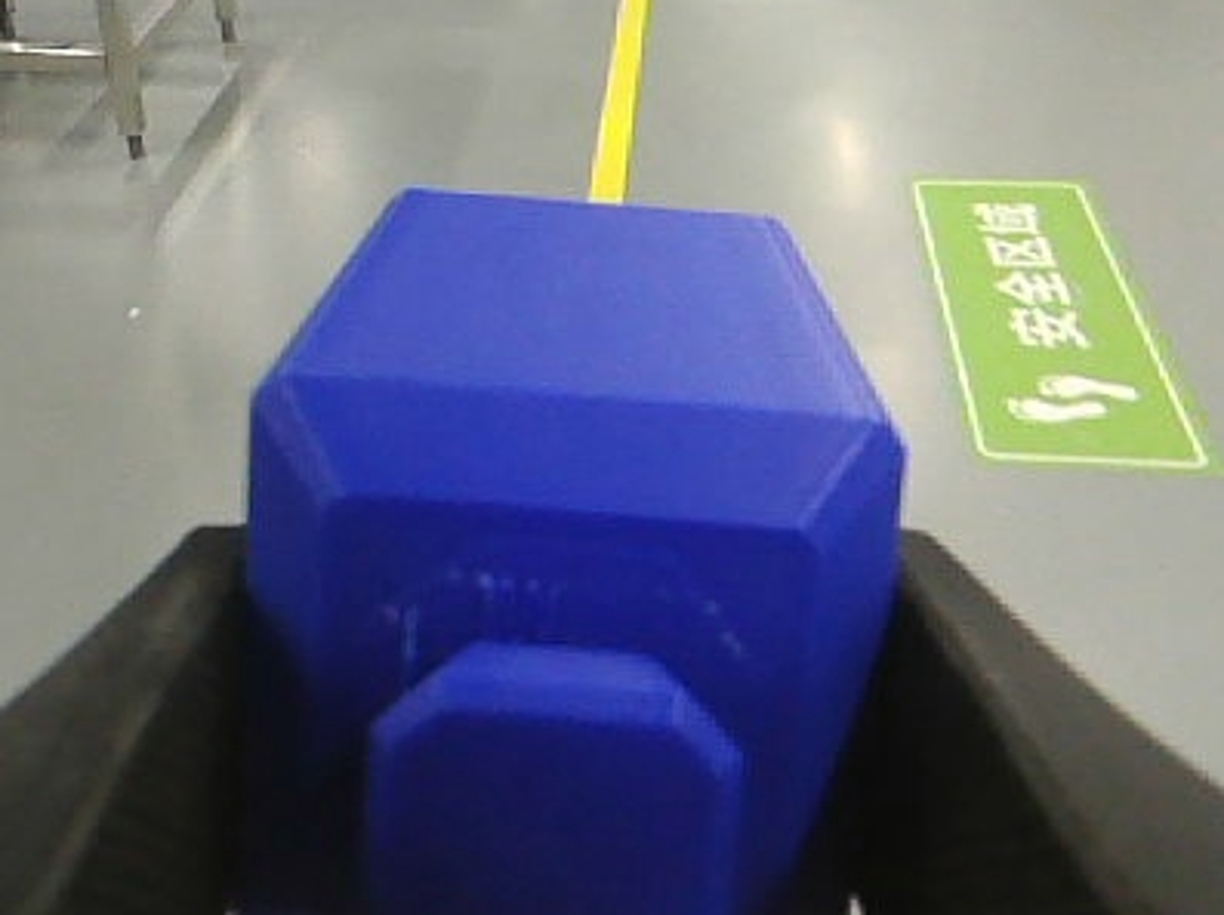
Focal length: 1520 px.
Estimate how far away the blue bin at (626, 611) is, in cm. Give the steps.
True span ≈ 4.4 cm
Endpoints: (252, 583), (882, 631)
Span in the image = √((882 − 252)² + (631 − 583)²) = 632 px
Distance from the camera = focal length × true span / span in the image = 1520 × 4.4 / 632 = 10.6 cm
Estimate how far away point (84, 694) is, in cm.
9.0
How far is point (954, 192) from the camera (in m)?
2.437
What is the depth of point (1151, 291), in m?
2.157
